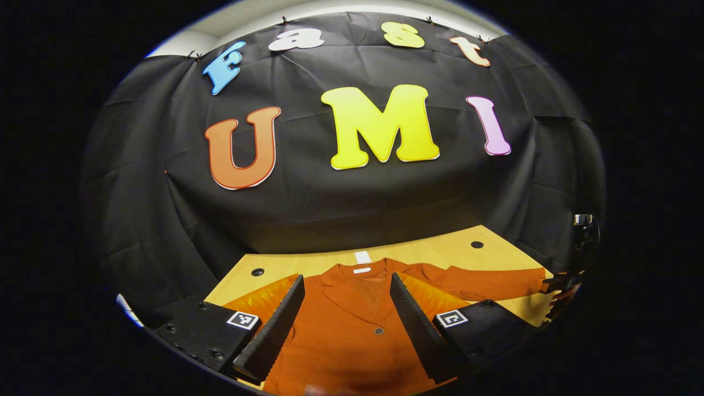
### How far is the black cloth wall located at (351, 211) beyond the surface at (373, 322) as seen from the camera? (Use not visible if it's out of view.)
~10 in.

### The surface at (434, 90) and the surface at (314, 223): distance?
~26 in.

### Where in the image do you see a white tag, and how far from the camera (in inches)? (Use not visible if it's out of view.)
(363, 258), 23 in

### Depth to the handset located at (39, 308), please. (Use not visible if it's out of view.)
not visible

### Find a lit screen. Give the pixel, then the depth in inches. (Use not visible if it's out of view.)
not visible

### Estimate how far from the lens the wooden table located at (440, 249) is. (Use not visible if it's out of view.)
~22 in.

